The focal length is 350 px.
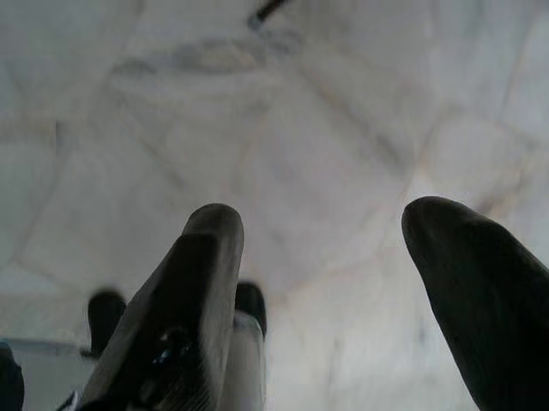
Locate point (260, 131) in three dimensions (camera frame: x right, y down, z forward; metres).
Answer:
(-0.026, -0.139, 0.667)

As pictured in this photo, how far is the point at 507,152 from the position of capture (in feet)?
2.215

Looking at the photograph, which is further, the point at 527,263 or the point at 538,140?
the point at 538,140

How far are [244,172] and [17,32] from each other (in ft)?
2.020

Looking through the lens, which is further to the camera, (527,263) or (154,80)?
(154,80)

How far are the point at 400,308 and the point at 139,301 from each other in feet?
2.183

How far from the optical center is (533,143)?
678 mm

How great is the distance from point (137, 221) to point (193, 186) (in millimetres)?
124

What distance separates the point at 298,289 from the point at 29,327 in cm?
50.3

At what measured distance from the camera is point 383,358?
2.102 feet

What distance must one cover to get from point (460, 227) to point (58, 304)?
739 mm

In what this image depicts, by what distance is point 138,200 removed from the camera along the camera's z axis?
655 millimetres

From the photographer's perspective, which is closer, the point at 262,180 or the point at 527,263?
the point at 527,263

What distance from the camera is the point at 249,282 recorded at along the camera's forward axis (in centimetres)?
64.4

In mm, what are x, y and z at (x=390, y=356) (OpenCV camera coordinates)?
(218, 287, 641)

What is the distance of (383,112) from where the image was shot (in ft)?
2.224

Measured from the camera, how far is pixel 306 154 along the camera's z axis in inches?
26.20

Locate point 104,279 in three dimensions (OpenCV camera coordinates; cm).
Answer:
(-31.8, 14.3, 64.4)

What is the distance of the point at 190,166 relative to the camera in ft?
2.166

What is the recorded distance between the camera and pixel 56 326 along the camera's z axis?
63.6cm

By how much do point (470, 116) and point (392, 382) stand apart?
0.538 metres
